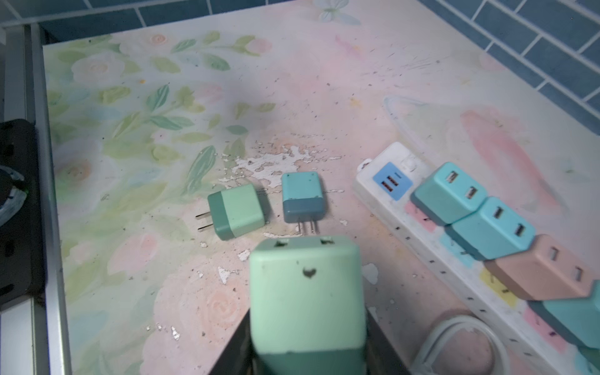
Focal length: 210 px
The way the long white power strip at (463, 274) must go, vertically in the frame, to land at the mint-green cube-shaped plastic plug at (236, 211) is up.
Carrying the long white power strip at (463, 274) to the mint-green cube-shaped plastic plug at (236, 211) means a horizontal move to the left in the frame.
